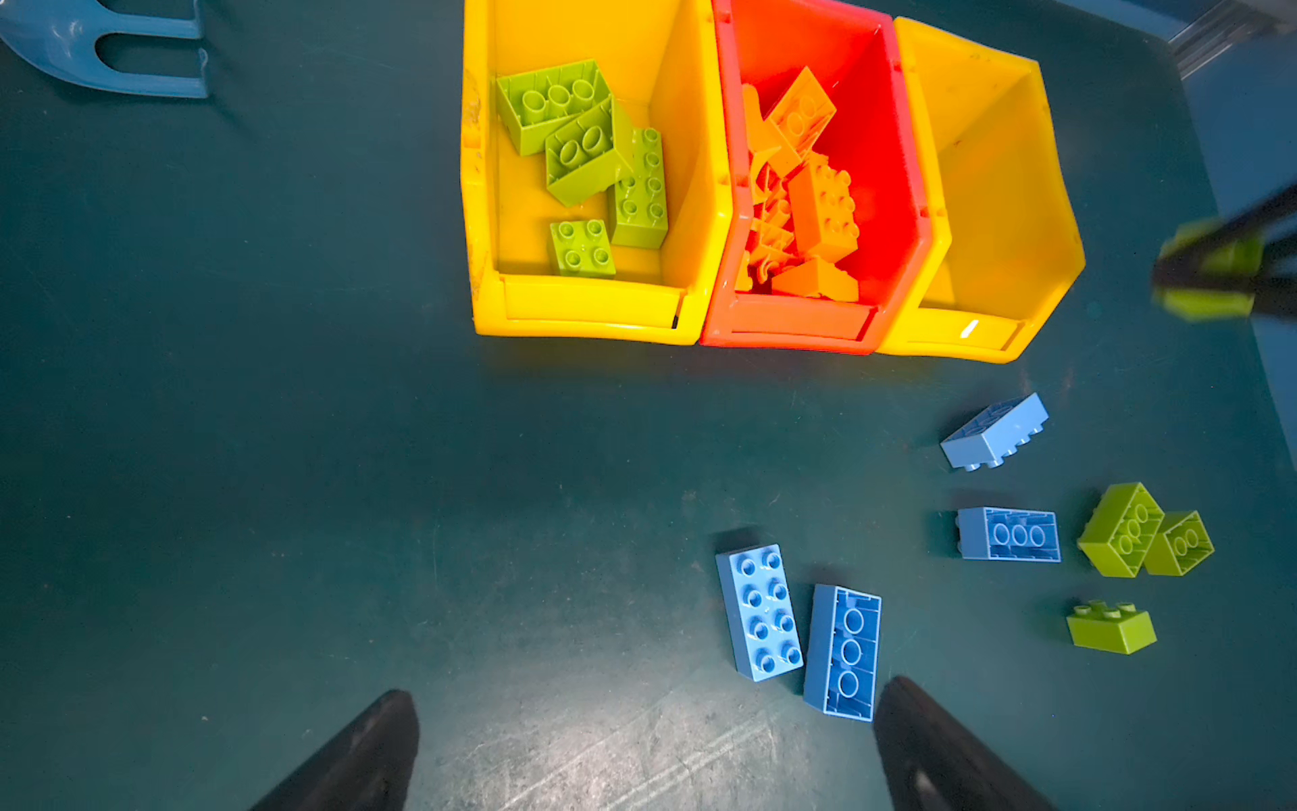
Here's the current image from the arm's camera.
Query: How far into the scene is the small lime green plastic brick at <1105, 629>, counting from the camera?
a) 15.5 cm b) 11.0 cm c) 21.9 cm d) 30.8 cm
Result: d)
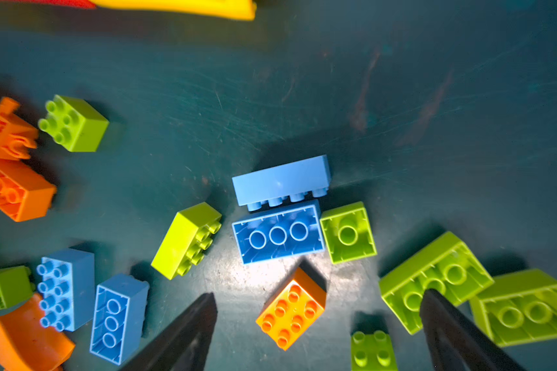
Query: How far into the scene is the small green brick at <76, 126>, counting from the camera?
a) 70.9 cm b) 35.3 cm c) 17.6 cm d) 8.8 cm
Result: c)
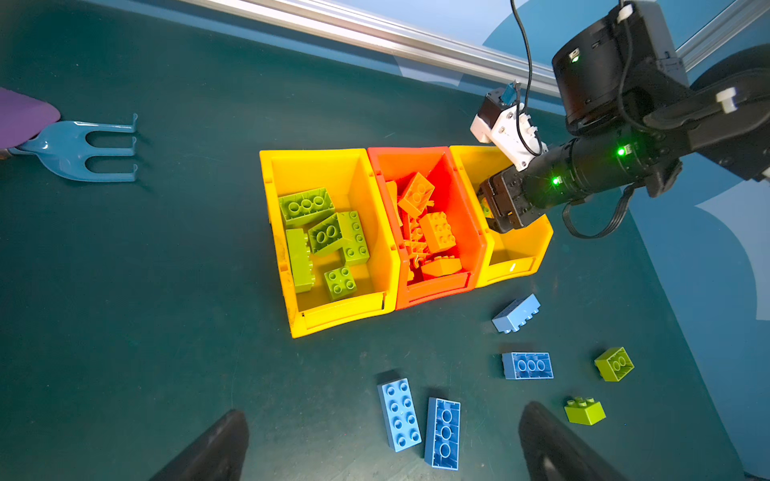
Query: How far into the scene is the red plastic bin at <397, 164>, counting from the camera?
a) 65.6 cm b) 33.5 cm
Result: b)
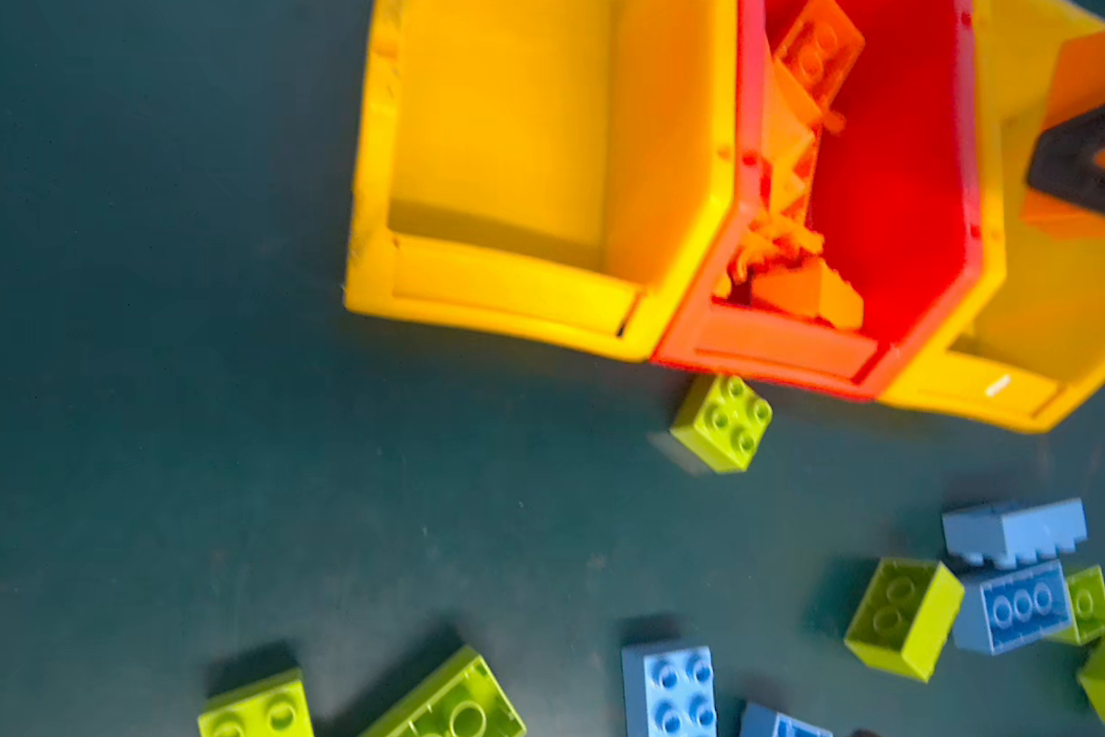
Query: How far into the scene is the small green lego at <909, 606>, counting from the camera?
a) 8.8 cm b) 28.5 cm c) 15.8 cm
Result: b)
